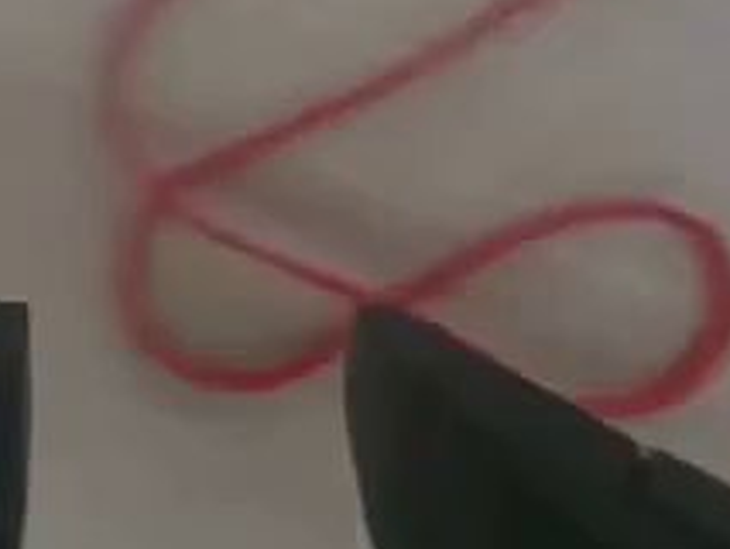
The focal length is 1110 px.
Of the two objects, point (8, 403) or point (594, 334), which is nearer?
point (8, 403)

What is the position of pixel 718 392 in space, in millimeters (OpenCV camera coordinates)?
(39, 13, 144)

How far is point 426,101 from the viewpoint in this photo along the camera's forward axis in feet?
0.42

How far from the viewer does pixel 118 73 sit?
0.12 m

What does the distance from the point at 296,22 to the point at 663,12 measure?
0.04 meters

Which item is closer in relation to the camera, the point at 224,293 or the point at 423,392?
the point at 423,392

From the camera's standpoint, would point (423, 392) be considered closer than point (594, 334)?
Yes

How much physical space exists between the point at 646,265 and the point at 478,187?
0.85 inches

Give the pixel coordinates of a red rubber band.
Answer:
(395, 77)

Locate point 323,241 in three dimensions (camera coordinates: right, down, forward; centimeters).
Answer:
(-0.5, -0.4, 13.0)

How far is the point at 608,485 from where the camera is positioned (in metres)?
0.08

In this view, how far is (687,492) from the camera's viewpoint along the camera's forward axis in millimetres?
78

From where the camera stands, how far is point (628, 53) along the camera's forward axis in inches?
5.22

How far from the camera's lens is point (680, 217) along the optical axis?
138 millimetres

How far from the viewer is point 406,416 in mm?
96

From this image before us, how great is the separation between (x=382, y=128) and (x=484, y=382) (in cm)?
4.3

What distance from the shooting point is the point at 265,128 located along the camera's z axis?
0.412 feet
